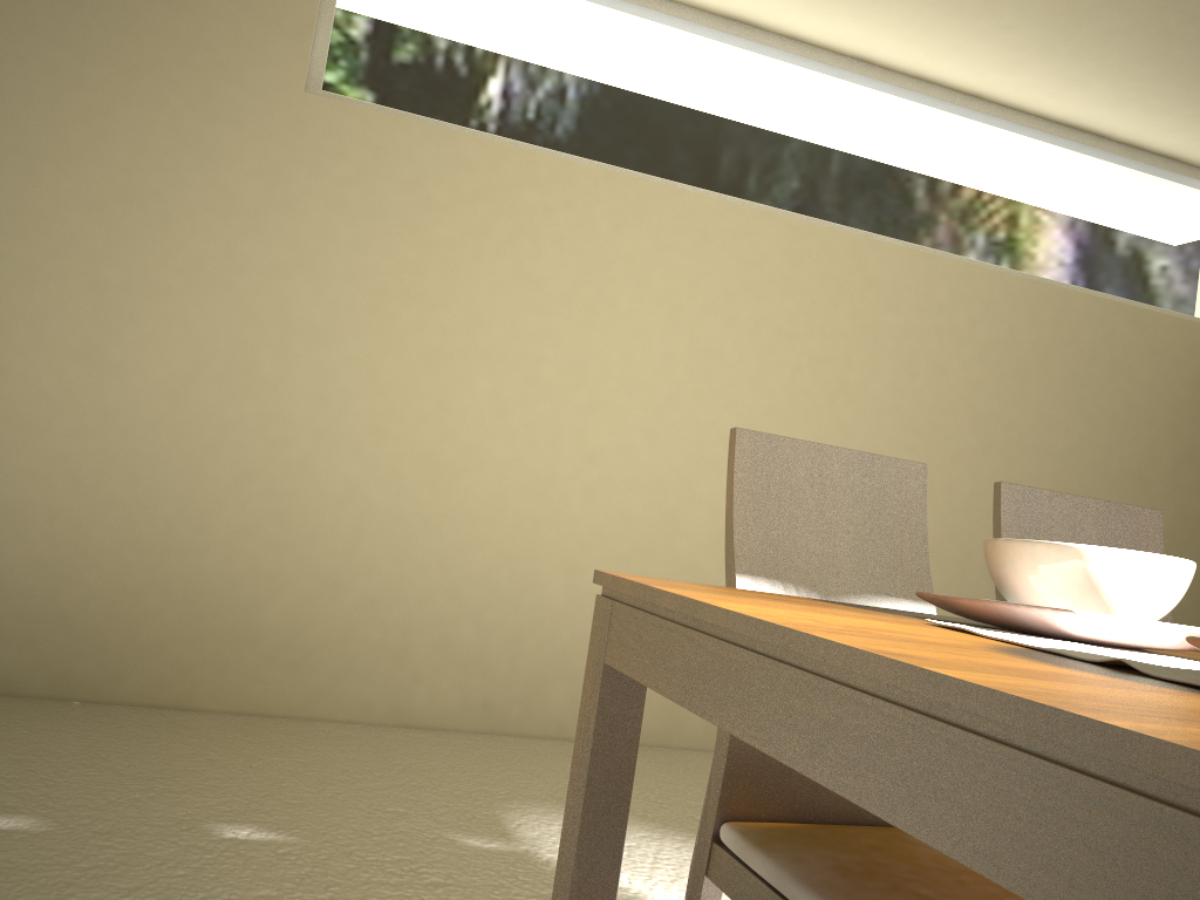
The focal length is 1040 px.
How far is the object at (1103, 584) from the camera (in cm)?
125.0
